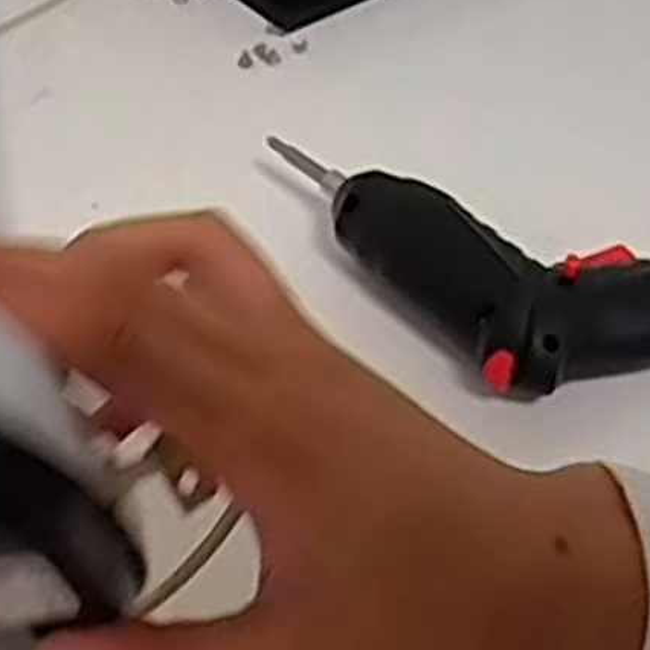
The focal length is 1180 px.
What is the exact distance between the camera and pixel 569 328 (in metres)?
0.411

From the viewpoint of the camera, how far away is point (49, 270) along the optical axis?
0.239 metres

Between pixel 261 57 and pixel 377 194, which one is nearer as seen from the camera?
pixel 377 194

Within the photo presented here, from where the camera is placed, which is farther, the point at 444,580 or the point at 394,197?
the point at 394,197

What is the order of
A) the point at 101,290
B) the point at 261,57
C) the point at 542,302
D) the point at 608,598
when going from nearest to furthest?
1. the point at 101,290
2. the point at 608,598
3. the point at 542,302
4. the point at 261,57

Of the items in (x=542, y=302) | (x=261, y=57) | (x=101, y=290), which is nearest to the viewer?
(x=101, y=290)

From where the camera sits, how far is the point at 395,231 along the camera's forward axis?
1.450ft

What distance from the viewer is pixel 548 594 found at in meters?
0.260

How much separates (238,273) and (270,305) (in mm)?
10

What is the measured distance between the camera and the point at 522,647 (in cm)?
26.2

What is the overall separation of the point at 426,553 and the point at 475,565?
0.46 inches

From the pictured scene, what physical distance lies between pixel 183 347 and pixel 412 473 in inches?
2.17

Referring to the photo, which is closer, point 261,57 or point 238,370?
point 238,370

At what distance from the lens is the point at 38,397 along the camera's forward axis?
0.218 m

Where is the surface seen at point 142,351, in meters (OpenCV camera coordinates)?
(-0.035, 0.005, 0.233)

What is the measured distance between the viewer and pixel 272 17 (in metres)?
0.601

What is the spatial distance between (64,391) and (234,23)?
416 mm

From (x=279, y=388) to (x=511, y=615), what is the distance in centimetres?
7.1

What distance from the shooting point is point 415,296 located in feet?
1.447

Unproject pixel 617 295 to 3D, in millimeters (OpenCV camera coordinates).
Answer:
(106, -11, 423)

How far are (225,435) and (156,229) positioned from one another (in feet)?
0.173

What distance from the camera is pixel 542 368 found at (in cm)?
41.1

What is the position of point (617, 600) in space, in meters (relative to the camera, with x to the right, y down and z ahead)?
(0.064, 0.060, 0.263)
